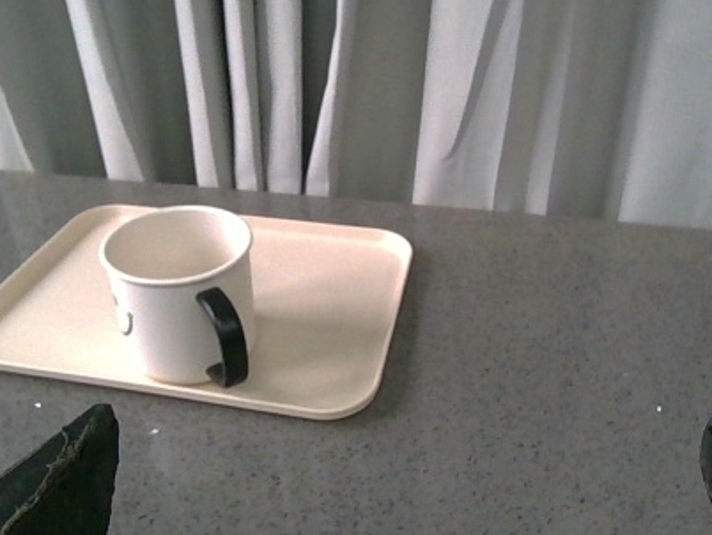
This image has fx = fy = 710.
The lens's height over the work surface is 0.309 m.
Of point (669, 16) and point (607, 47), point (607, 47) is lower.
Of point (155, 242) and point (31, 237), point (31, 237) is lower.
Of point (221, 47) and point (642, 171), point (642, 171) is lower.
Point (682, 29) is 0.176 m above the work surface.
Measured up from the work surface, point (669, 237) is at 0.000 m.
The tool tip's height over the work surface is 0.237 m.
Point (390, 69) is 0.124 m above the work surface.
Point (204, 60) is 0.131 m above the work surface.
